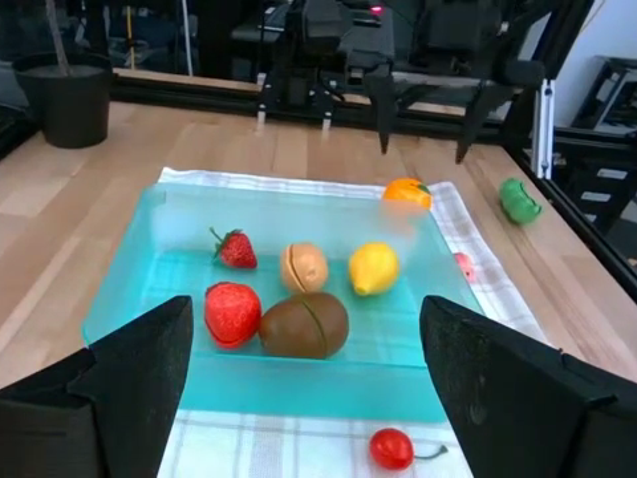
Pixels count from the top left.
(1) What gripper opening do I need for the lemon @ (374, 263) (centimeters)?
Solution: Somewhere near 4.3 cm.
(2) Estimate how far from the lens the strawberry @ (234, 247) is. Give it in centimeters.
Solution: Depth: 38.6 cm.
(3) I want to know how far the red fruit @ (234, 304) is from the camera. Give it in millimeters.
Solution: Estimated at 306 mm.
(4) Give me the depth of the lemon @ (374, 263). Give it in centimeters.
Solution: I'd say 36.6 cm.
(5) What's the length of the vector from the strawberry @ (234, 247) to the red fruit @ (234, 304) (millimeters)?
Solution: My estimate is 89 mm.
